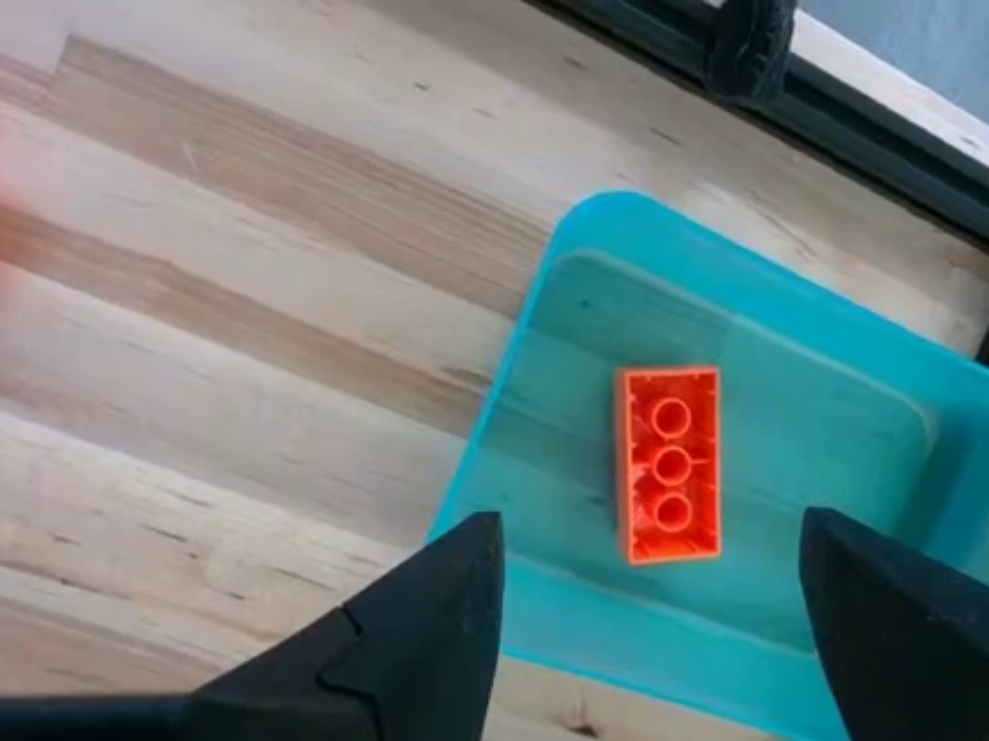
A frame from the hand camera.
If air were blown at the red-orange block near 668,464 from the photo's middle outward, which way would the red-orange block near 668,464 be pushed, right or left?
(A) left (B) right
Answer: (B)
To keep the red-orange block near 668,464 in the shot while discarding one half, right or left, which half goes?
(A) left (B) right
Answer: (A)
